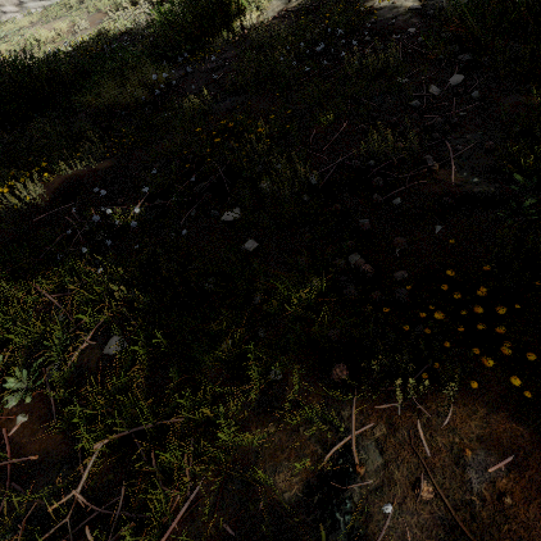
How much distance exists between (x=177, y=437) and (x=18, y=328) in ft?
4.22

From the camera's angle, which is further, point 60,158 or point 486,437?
point 60,158

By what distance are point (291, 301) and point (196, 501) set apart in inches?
34.2

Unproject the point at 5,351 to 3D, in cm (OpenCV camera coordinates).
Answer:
(-164, 48, 262)

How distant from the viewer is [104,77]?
501cm

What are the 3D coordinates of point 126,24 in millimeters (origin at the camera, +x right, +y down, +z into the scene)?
(-2804, -4786, 7357)

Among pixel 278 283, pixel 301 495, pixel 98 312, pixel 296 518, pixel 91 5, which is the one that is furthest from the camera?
pixel 91 5

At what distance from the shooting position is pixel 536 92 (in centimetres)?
265

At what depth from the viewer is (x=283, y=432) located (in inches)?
67.6

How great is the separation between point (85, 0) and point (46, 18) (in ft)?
4.19

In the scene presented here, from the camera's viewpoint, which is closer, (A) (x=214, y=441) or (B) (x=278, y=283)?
(A) (x=214, y=441)

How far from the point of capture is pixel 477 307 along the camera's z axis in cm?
169

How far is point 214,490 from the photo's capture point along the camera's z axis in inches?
65.8

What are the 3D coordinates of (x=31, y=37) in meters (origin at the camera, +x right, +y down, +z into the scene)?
(-5.89, -5.75, 9.33)

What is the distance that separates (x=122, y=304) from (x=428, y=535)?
71.6 inches

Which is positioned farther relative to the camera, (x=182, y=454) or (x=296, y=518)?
(x=182, y=454)

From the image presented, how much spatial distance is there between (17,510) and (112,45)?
6.92m

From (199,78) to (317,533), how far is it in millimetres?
4360

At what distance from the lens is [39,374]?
2412 millimetres

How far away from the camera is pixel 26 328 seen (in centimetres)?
248

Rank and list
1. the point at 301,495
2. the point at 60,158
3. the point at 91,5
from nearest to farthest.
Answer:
the point at 301,495
the point at 60,158
the point at 91,5

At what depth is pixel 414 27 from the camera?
3758mm

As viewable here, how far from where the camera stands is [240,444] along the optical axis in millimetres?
1737
